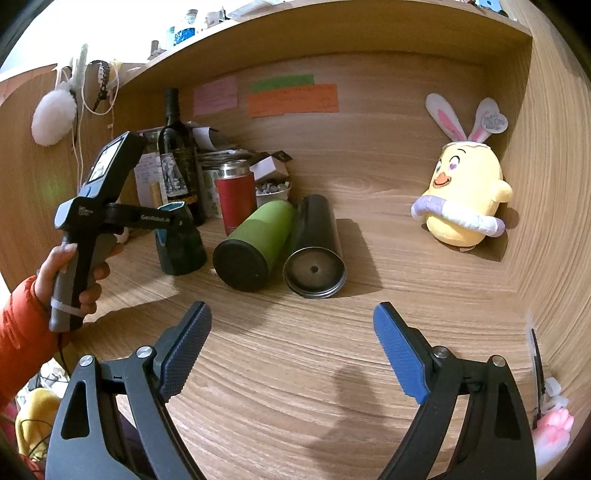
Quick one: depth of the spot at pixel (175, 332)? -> 8.3 cm.
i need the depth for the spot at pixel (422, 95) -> 31.6 cm.
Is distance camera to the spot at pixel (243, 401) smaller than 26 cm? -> Yes.
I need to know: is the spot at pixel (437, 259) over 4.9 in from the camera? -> Yes.
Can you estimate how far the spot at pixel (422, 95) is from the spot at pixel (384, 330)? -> 44.9 cm.
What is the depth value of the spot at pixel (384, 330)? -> 9.9 cm.
